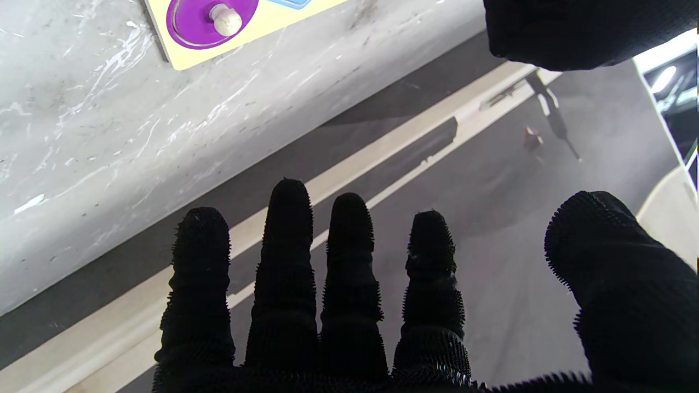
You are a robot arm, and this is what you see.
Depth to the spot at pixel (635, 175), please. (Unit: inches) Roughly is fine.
33
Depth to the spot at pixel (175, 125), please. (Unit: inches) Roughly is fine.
9
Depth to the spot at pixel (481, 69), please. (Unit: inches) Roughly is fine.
26
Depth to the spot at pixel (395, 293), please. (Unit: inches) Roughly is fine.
22
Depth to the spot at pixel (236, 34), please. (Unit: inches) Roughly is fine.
7
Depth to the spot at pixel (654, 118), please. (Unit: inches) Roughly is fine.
35
